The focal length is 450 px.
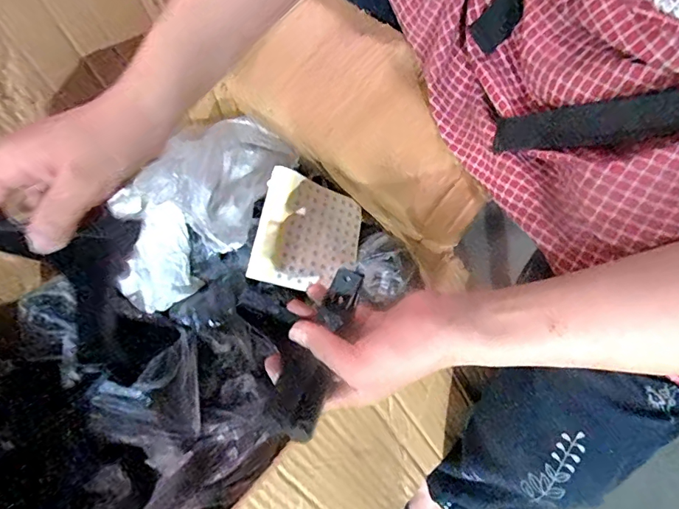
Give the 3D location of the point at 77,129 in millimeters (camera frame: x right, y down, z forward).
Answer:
(-167, -81, 306)

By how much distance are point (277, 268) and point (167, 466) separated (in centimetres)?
22.7

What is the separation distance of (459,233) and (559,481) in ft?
0.745

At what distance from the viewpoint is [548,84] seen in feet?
1.178

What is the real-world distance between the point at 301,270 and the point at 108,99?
259mm

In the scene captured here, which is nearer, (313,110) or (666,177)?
(666,177)

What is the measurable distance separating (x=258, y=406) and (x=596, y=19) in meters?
0.490

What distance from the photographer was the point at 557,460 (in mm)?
307

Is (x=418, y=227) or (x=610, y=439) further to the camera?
(x=418, y=227)

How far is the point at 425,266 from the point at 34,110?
40.6 cm

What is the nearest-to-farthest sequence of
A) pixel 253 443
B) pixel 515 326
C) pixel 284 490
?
pixel 515 326 < pixel 284 490 < pixel 253 443

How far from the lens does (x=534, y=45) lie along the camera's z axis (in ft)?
1.204

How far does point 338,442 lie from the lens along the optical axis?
0.387 metres

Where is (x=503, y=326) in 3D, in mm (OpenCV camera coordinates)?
(110, 48, 294)

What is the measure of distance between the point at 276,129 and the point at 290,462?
0.342 m

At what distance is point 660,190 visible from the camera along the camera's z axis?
29.8 centimetres

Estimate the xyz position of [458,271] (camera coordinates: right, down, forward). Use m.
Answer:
(0.117, 0.016, 0.432)

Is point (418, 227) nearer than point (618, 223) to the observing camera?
No

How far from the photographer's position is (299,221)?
1.697ft

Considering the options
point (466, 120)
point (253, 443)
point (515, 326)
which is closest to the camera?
point (515, 326)

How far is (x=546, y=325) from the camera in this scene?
11.24 inches

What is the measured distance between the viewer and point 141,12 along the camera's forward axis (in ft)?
1.485

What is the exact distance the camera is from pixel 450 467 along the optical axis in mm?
444
